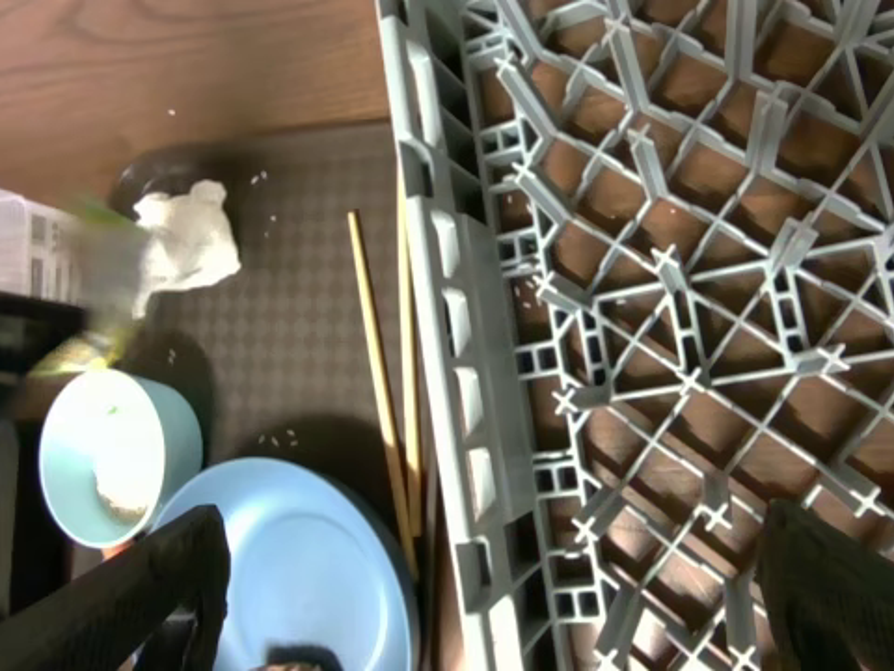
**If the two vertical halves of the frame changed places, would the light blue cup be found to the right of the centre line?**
yes

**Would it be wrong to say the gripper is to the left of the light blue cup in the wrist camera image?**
yes

